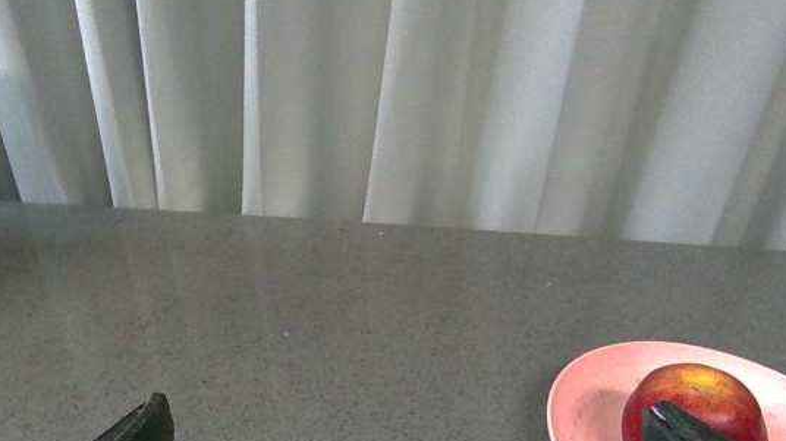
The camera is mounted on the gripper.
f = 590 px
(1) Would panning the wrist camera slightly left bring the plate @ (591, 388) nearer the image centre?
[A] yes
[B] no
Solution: B
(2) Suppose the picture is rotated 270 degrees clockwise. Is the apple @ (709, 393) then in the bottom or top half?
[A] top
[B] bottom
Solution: A
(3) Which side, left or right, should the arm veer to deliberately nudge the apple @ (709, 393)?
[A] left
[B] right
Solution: B
